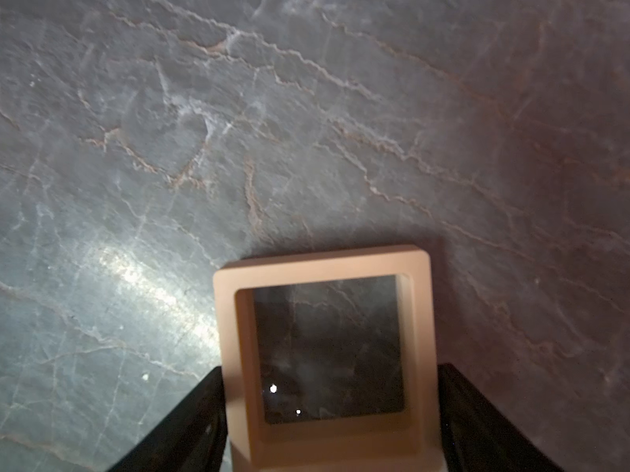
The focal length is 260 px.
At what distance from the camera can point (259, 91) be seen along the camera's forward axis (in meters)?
0.101

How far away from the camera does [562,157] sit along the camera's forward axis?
9.7 centimetres

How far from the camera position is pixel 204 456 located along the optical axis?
0.083m

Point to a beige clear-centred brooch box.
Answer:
(325, 263)

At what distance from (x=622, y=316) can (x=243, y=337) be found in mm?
147

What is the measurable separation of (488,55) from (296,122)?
0.077 metres

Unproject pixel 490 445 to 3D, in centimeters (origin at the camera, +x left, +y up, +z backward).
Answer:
(-4.2, -4.7, -6.2)

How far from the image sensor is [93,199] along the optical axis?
0.106 metres

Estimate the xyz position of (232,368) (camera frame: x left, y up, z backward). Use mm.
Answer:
(26, -39, -86)

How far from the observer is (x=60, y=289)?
0.108 metres

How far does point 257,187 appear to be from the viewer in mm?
103

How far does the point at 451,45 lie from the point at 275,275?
0.103m

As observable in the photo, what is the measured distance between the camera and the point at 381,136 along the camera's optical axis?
100 millimetres

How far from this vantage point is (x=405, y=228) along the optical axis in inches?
3.99

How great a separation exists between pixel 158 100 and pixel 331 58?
0.068 m

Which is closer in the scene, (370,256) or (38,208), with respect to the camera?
(370,256)
